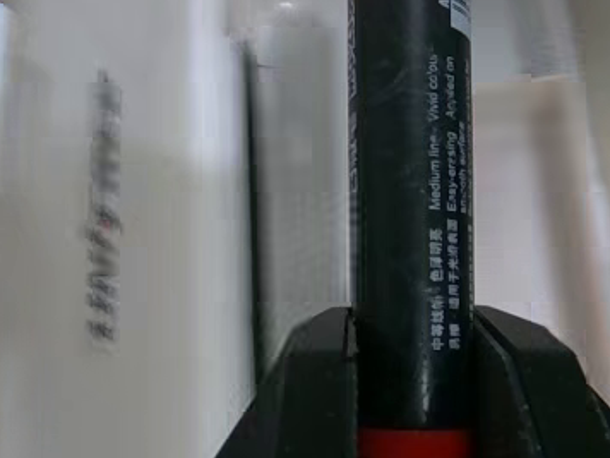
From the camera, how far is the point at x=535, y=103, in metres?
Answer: 0.171 m.
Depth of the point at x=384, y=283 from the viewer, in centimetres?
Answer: 9.0 cm.
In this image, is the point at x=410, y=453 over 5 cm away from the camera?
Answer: Yes.
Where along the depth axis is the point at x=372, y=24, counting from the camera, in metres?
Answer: 0.095 m.
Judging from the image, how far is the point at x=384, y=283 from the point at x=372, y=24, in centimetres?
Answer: 3.6 cm.
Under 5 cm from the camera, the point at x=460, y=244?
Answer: No.
